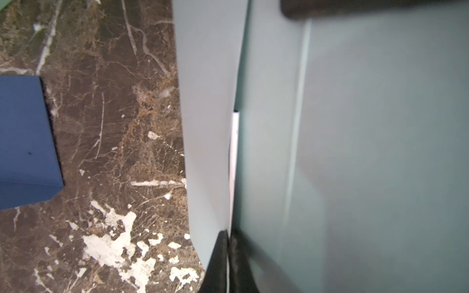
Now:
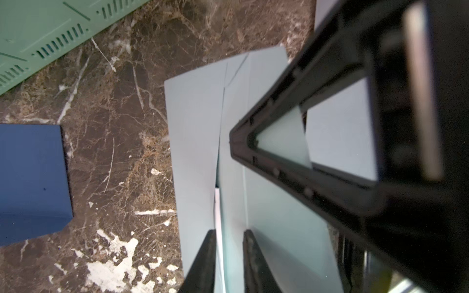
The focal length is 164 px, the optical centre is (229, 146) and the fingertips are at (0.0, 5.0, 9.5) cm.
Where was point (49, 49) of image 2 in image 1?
out of view
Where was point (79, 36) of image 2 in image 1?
out of view
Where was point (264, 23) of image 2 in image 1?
out of view
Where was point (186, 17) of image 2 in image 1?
out of view
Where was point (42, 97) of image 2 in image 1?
[15, 40]
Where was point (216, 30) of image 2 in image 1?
out of view
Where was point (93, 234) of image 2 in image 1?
[87, 205]
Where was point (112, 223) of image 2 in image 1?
[107, 194]
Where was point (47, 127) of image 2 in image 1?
[25, 78]
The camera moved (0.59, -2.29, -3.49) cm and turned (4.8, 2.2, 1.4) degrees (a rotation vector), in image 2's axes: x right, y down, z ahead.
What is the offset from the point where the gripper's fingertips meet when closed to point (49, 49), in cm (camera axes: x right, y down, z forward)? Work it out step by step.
Match in image 1: out of view, so can't triangulate
Depth by eye ≈ 16.3 cm
Right of the camera ≈ -17.9 cm
Down from the camera ≈ -9.0 cm
From the fingertips = (right, down, depth) − fingertips = (-17.9, -9.0, 16.3) − (0.0, 5.0, 9.5) = (-17.9, -14.0, 6.8) cm
Between the fingers? no
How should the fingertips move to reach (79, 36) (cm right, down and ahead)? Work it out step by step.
Match in image 1: out of view, so can't triangulate
Depth by eye ≈ 16.4 cm
Right of the camera ≈ -14.9 cm
Down from the camera ≈ -10.4 cm
From the fingertips = (right, down, depth) − fingertips = (-14.9, -10.4, 16.4) − (0.0, 5.0, 9.5) = (-14.9, -15.4, 6.9) cm
Between the fingers? no
